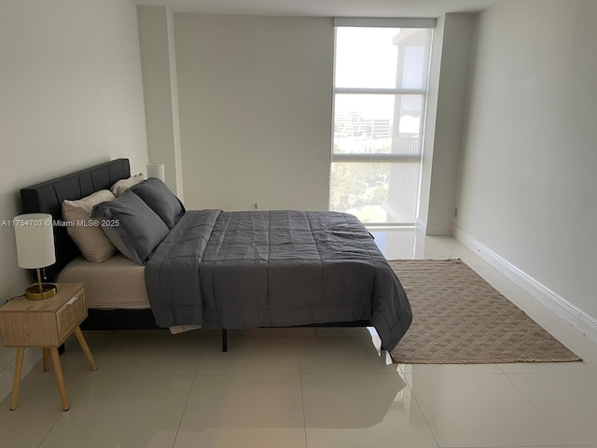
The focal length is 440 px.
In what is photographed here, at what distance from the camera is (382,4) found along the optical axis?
4.42 m

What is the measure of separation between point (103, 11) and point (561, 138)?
3839mm

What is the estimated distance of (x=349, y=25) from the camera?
5.03 metres

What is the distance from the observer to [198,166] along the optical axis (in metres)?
5.37

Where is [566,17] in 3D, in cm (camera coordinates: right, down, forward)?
(201, -155, 332)

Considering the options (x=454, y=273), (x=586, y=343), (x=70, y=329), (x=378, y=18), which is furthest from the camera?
(x=378, y=18)

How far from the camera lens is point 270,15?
4973 millimetres

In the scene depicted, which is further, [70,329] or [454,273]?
[454,273]

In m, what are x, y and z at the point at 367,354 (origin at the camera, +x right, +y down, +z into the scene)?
(0.44, 0.83, 2.81)

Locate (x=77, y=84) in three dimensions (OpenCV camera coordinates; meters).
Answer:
(-1.60, -1.01, 3.22)

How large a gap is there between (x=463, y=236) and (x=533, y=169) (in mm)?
1509

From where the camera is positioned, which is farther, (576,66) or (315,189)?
(315,189)

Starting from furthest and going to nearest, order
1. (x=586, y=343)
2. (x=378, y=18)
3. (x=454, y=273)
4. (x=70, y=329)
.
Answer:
(x=378, y=18) → (x=454, y=273) → (x=586, y=343) → (x=70, y=329)

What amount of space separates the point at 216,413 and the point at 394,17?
4.53 meters

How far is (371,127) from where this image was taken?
5469 millimetres

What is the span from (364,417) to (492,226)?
9.69 feet

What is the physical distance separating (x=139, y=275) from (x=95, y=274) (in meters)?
0.26

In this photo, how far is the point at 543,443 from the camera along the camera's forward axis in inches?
81.4

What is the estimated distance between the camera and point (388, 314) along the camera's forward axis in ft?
8.74

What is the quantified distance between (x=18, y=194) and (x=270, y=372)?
174 cm

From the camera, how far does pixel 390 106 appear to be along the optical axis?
5.42 meters

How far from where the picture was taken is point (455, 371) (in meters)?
2.64
